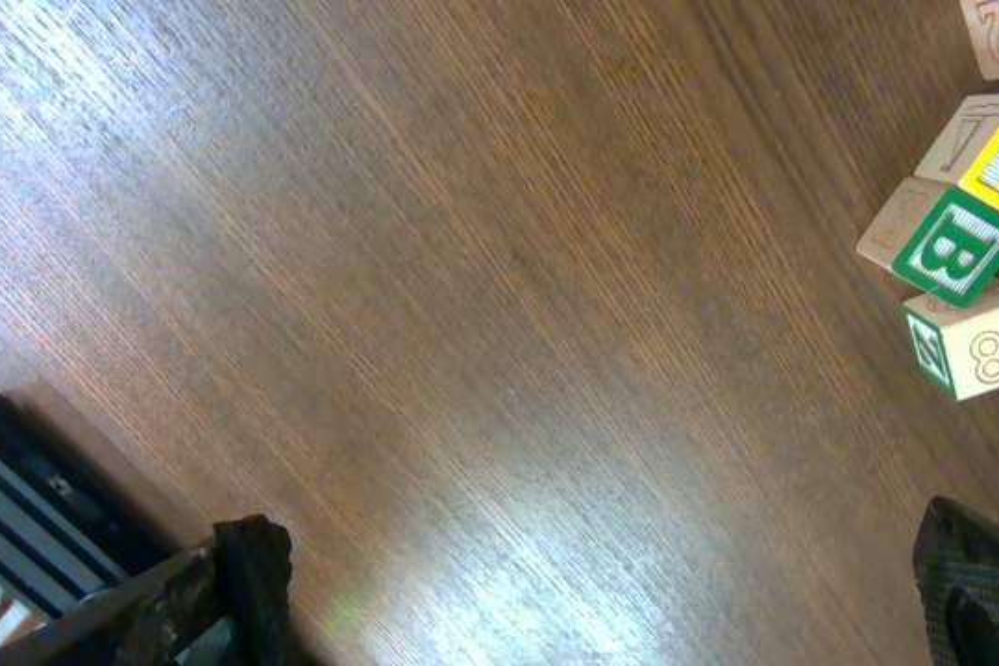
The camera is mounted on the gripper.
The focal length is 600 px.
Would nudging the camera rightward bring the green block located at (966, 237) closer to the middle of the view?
yes
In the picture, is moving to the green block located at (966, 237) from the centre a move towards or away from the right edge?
towards
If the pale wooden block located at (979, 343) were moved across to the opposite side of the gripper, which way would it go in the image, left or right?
left
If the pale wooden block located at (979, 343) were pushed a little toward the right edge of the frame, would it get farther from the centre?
yes
